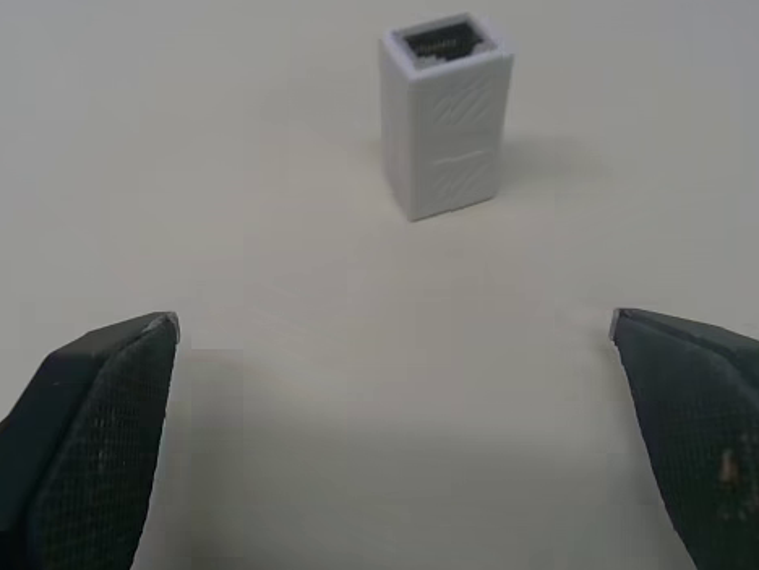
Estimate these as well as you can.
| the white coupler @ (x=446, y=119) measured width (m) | 0.022 |
